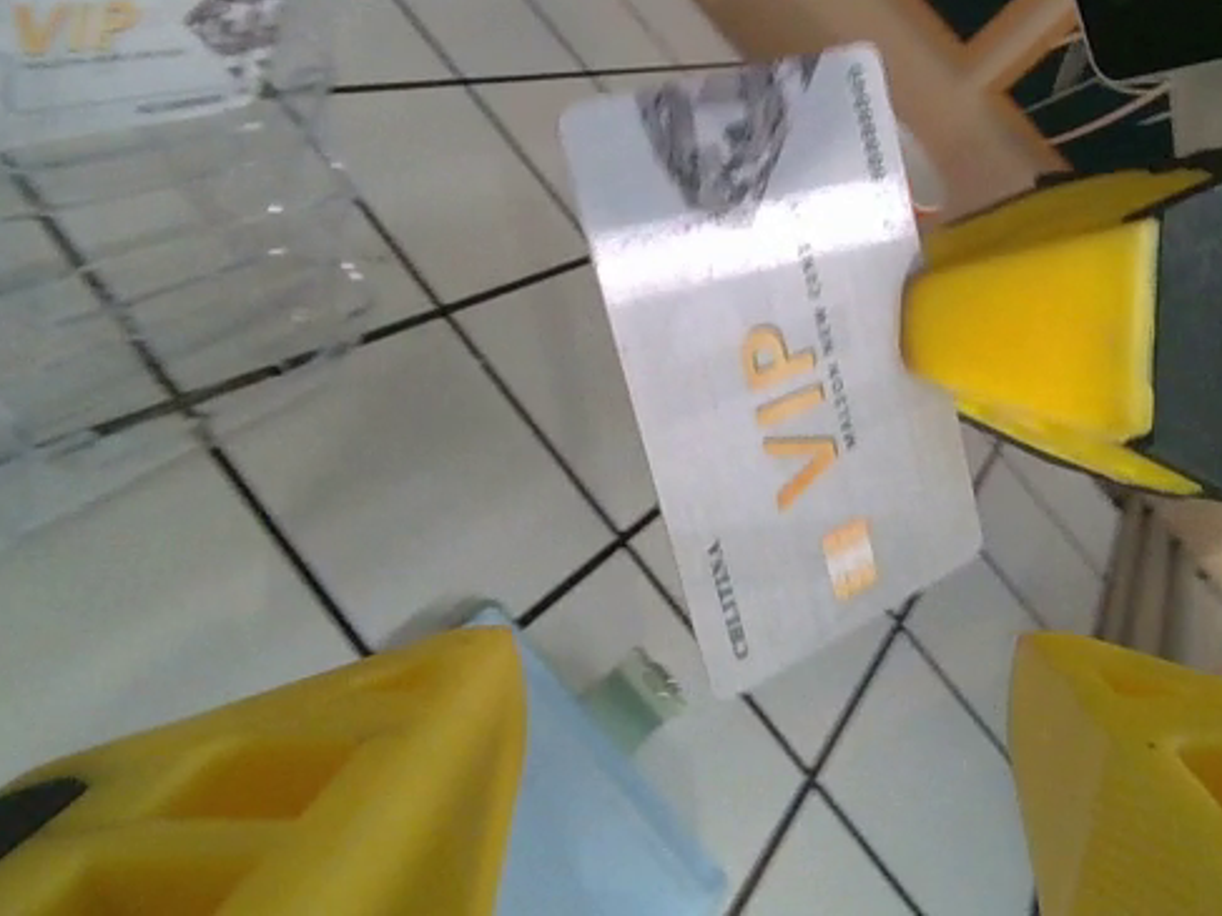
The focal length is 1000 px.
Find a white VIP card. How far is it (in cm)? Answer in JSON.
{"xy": [743, 194], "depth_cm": 14.0}
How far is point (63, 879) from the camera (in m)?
0.055
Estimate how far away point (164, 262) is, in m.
0.277
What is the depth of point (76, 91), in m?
0.215
